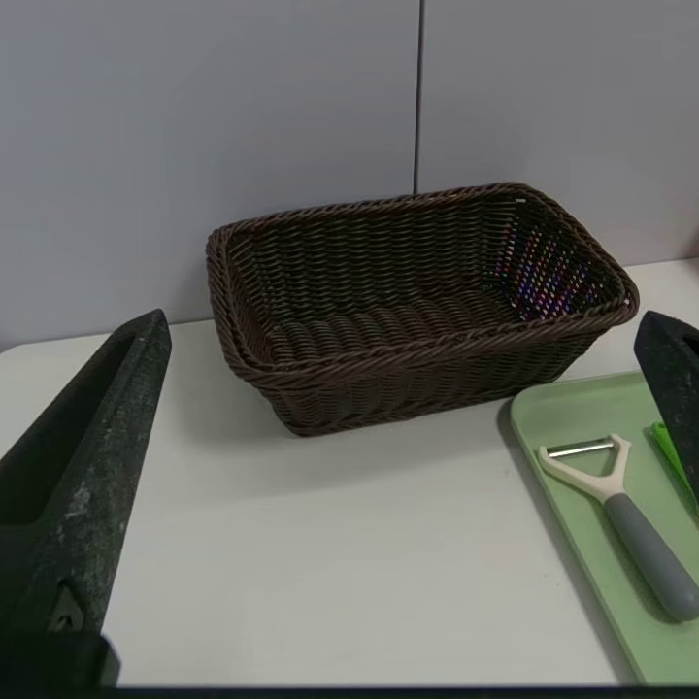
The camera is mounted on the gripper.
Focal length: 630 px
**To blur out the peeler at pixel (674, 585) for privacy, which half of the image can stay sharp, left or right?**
left

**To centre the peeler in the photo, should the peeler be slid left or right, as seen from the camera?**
left

